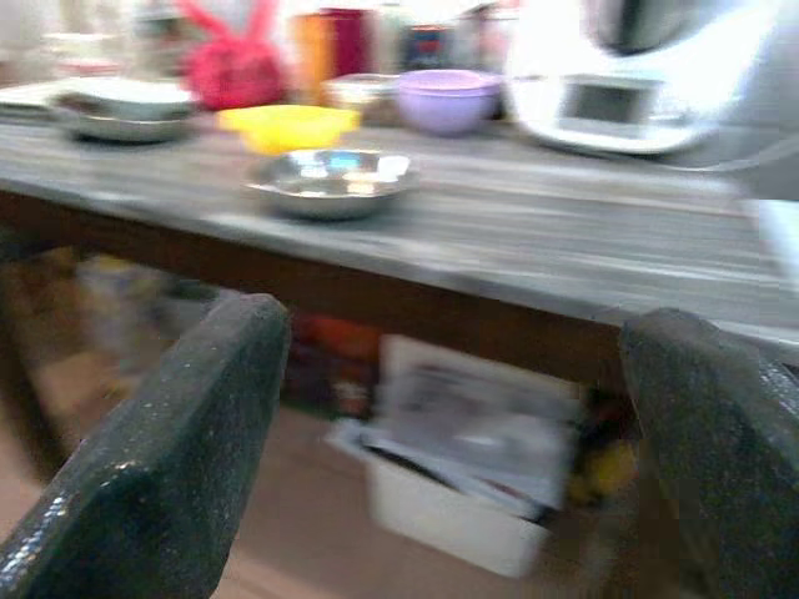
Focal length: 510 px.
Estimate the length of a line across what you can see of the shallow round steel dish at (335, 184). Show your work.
True size ≈ 14.7 cm
Opposite edges: (249, 184), (412, 184)
Size in the image = 412 − 249 = 163 px
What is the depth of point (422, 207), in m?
0.476
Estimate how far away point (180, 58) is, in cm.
104.3
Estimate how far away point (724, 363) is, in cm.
7.5
